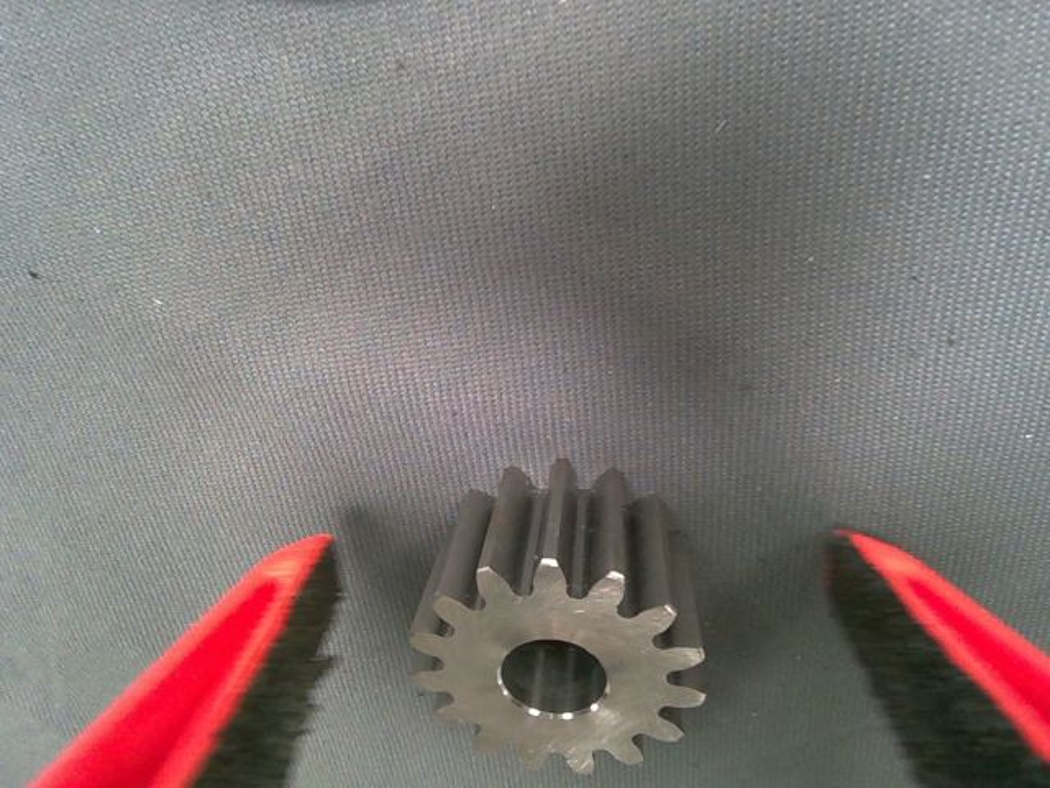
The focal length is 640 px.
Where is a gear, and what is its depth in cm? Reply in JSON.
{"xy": [555, 624], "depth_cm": 7.9}
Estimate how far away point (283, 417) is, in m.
0.099
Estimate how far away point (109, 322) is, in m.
0.095
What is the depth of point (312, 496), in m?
0.105
